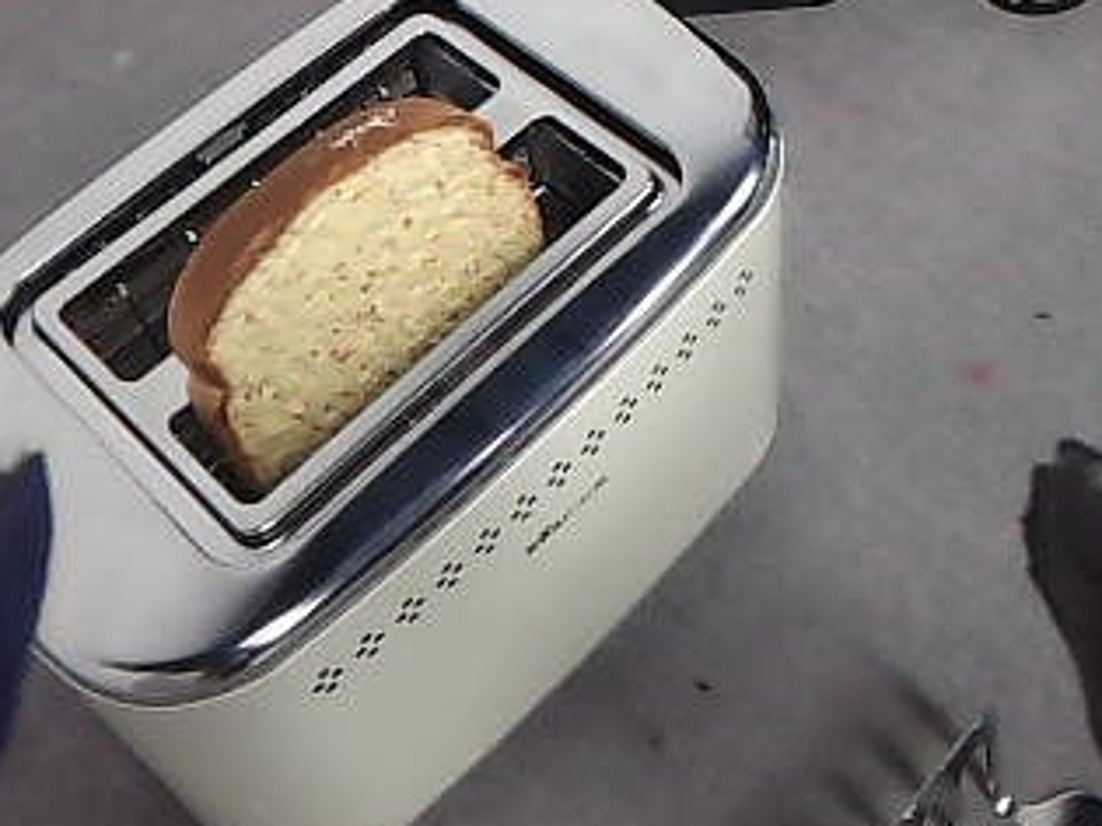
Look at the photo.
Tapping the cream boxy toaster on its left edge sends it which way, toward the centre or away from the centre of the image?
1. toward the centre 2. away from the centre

1

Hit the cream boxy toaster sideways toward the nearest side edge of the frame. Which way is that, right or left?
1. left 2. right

1

